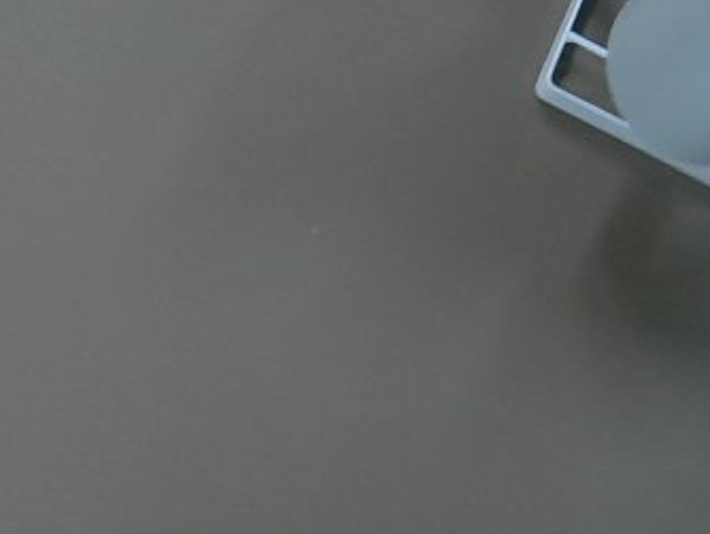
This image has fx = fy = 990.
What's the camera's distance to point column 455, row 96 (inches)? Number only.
17.0

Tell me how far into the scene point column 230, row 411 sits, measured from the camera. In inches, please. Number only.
15.7

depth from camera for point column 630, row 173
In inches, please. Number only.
17.4

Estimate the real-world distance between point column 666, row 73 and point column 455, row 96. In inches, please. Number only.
4.7

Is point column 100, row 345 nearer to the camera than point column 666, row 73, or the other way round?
point column 666, row 73

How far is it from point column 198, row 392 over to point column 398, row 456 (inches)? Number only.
3.4

